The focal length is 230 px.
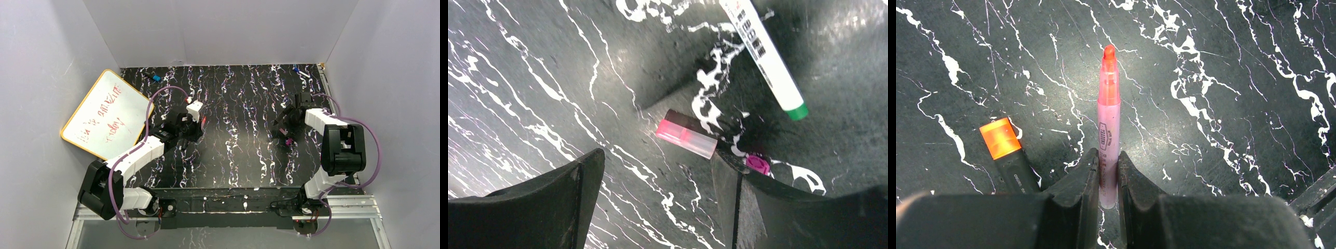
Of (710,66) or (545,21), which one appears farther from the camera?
(545,21)

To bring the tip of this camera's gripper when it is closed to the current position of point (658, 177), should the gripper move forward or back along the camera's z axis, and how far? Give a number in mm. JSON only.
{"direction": "forward", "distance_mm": 41}

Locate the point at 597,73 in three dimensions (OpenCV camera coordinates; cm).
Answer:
(-4.7, -3.6, 14.9)

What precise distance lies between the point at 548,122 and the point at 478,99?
0.09m

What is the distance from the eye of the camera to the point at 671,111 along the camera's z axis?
14.6 cm

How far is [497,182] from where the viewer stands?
333 millimetres

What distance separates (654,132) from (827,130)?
10.4 centimetres

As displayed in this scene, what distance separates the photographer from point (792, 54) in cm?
10.3

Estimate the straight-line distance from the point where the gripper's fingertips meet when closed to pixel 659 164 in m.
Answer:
0.03

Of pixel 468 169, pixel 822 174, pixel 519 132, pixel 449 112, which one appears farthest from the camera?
pixel 468 169

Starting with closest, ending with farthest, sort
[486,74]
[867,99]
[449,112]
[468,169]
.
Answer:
1. [867,99]
2. [486,74]
3. [449,112]
4. [468,169]

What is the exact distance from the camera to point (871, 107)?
0.10 meters

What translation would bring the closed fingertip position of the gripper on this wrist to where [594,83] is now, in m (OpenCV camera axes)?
(-0.044, -0.048, 0.006)

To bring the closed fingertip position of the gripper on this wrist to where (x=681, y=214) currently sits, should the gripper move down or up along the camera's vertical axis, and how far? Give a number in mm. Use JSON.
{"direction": "down", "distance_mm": 65}

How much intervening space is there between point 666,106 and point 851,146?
105mm

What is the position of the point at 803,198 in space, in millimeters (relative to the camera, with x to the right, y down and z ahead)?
(38, 20, 63)

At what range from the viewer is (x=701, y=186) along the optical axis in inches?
7.02

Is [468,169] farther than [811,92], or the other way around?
[468,169]

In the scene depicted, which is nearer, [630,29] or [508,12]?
[630,29]

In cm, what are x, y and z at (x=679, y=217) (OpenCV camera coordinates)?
(1.1, 8.6, 21.4)

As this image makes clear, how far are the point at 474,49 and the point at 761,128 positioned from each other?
0.22 metres

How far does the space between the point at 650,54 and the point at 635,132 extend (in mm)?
63

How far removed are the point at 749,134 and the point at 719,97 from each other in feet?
0.10

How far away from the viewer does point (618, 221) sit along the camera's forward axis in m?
0.27

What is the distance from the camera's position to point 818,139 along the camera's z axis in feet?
0.40

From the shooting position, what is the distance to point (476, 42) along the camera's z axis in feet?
0.57

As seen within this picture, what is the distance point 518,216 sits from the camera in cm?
6.2
